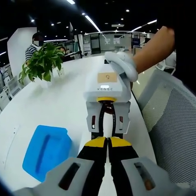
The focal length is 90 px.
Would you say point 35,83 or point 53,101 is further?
point 35,83

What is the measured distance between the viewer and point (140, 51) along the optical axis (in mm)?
191

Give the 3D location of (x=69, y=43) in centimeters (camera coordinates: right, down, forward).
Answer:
(-196.9, -358.6, 464.7)

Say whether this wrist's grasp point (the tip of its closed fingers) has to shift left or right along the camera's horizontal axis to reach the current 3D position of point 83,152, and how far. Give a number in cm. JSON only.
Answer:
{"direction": "left", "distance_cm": 3.1}

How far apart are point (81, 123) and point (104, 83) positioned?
8.78 inches

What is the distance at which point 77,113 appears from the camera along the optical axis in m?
0.333

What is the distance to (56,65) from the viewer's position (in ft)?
1.803

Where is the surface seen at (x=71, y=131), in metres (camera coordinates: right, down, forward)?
(-0.090, 0.111, 0.264)

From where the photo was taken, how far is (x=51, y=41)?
3.757 metres

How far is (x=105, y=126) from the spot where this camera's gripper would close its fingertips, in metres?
0.155

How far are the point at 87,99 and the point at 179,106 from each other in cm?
23.9

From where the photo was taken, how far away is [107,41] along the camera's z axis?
16.665ft

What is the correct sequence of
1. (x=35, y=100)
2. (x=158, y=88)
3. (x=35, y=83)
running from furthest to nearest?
(x=35, y=83)
(x=35, y=100)
(x=158, y=88)

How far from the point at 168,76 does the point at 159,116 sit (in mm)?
144

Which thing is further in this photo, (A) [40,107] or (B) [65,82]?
(B) [65,82]

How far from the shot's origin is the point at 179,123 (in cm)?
14.2

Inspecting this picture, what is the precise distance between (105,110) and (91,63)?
0.988 meters

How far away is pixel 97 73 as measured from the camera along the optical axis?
0.110m

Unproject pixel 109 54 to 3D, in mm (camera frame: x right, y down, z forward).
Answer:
(15, -62, 111)

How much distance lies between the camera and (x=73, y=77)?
67.7 cm

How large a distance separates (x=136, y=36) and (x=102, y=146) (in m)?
6.597

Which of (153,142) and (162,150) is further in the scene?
(153,142)

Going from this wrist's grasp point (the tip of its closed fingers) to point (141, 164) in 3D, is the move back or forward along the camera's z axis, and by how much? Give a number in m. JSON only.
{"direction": "back", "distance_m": 0.070}

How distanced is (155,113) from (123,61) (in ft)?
0.866

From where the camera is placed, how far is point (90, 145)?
84 millimetres

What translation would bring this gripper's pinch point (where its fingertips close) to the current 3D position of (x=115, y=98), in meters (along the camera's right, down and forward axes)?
(0.007, -0.058, -0.002)

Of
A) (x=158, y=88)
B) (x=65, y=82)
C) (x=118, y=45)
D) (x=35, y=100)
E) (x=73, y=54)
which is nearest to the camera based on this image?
(x=158, y=88)
